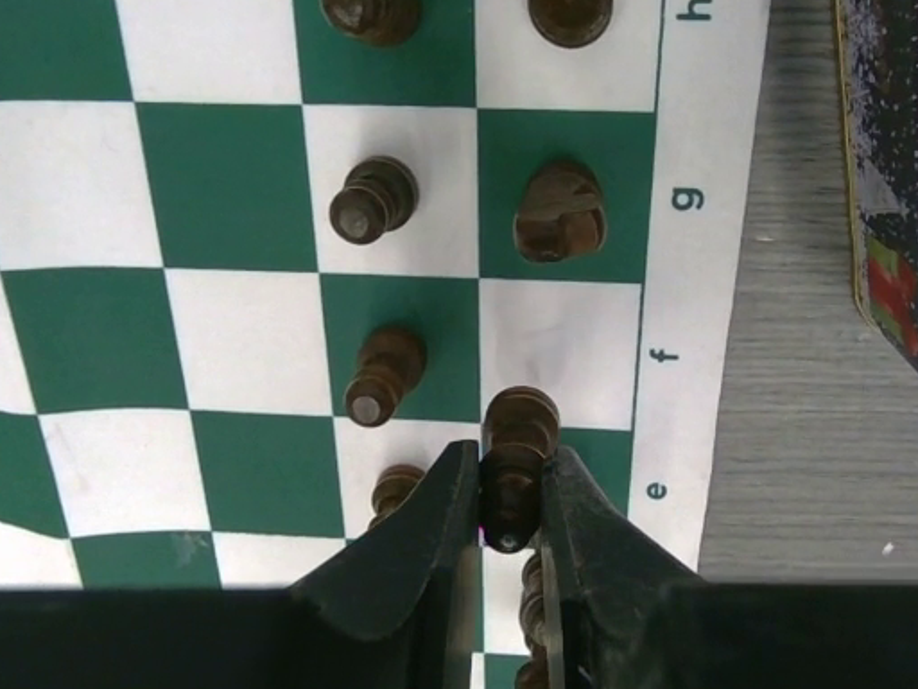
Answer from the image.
width (the pawn at (391,356))	12 millimetres.
estimated depth of the green-and-white checked board	166 millimetres.
3D distance between the green-and-white checked board at (81,110) and the pawn at (391,356)	85 millimetres.
